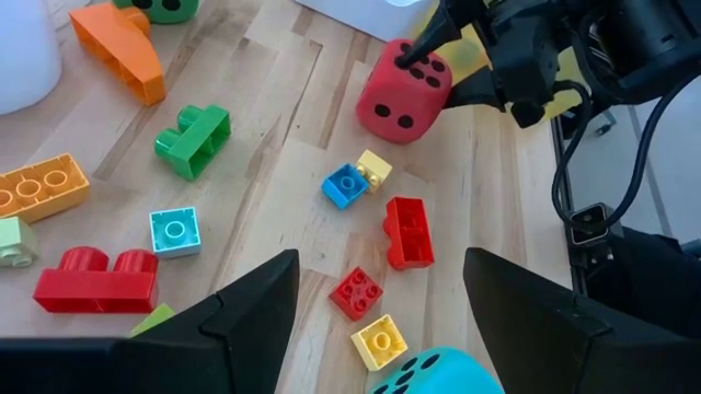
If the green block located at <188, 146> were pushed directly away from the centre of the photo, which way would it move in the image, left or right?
left
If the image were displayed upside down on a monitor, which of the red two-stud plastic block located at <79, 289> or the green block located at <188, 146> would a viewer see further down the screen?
the green block
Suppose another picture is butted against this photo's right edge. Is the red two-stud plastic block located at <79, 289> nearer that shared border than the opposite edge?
no
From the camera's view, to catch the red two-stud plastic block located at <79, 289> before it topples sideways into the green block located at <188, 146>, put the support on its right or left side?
right
